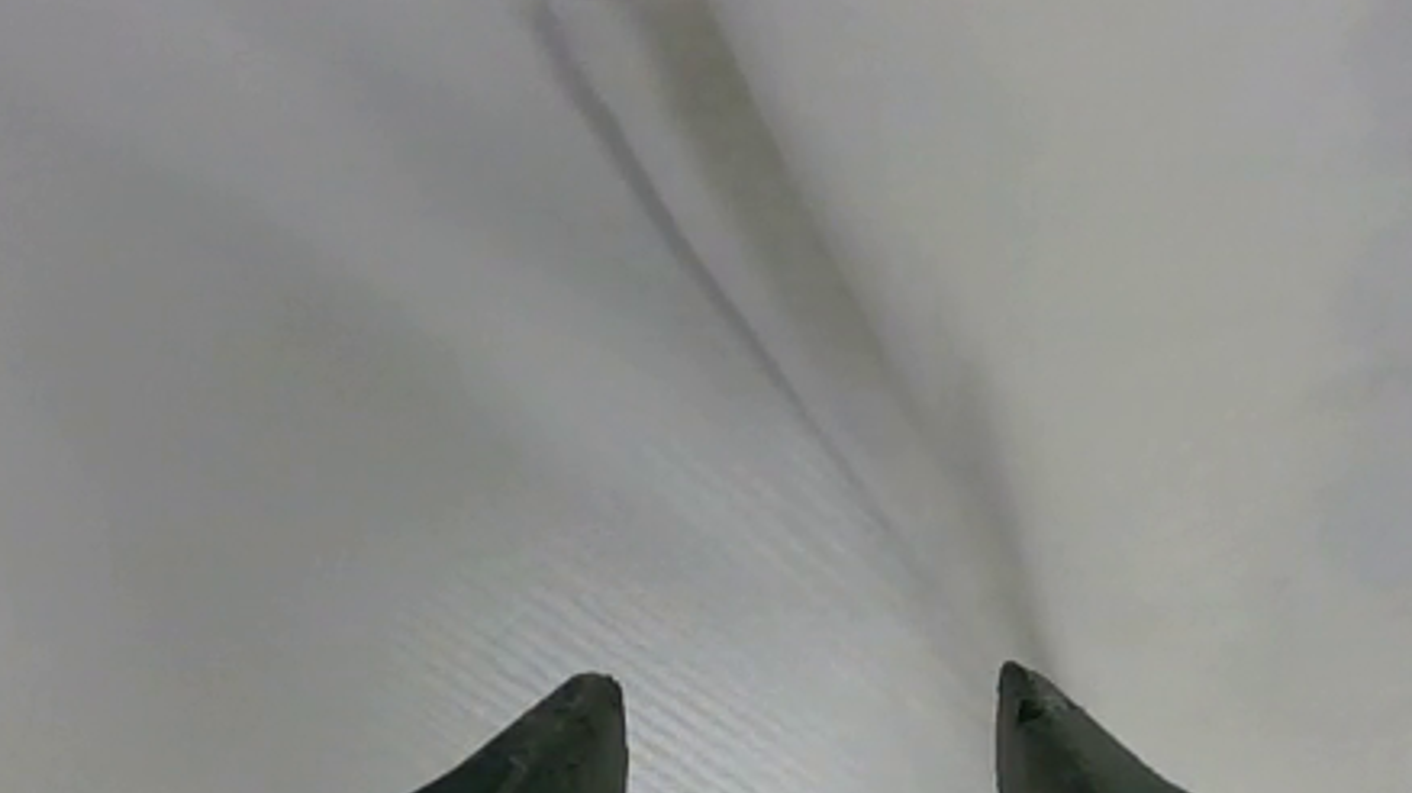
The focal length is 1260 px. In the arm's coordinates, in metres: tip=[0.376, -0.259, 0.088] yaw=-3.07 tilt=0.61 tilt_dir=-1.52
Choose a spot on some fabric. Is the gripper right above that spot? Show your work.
Fabric: at (1291, 156)
Going straight down, the gripper lands at: (803, 555)
Gap right in the picture: about 0.076 m
Gap up in the picture: about 0.065 m
Picture right, in the arm's axes = (cos(yaw), sin(yaw)) = (cos(-3.07), sin(-3.07)) = (-0.997, -0.072)
Picture up, in the arm's axes = (-sin(yaw), cos(yaw)) = (0.072, -0.997)
Move = gap right * picture right + gap up * picture up = 0.076 * (-0.997, -0.072) + 0.065 * (0.072, -0.997) = (-0.071, -0.070) m
Goal = tip + move = (0.376, -0.259) + (-0.071, -0.070) = (0.305, -0.329) m
Length of the move = sqrt((-0.071)^2 + (-0.070)^2) = 0.100 m
Lined up (within 0.02 m)? 0.100 >= 0.02, so no
